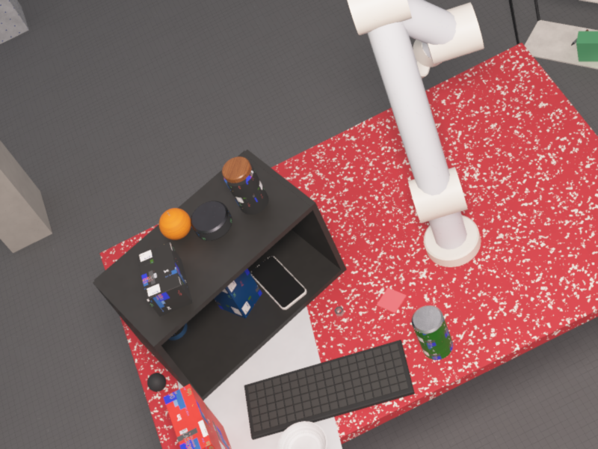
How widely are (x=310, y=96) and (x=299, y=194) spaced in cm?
174.3

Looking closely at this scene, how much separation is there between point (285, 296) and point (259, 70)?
1862 mm

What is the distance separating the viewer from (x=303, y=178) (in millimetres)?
2701

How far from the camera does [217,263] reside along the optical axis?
89.93 inches

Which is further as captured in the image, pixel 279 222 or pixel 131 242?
pixel 131 242

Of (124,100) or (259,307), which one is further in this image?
(124,100)

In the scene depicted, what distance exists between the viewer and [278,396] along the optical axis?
2.341 m

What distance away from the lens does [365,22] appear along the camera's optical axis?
6.519 ft

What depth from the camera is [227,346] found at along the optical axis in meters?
2.459

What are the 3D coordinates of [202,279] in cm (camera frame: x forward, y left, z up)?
(227.0, 19.9, -11.4)

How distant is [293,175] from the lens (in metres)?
2.715

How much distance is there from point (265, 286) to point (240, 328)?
4.45 inches

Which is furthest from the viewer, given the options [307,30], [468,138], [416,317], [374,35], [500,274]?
[307,30]

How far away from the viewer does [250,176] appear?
2248 mm

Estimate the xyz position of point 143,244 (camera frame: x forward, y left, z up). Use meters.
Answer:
(2.374, 0.338, -0.043)

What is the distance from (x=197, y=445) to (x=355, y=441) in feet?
3.710

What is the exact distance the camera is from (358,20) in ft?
6.506
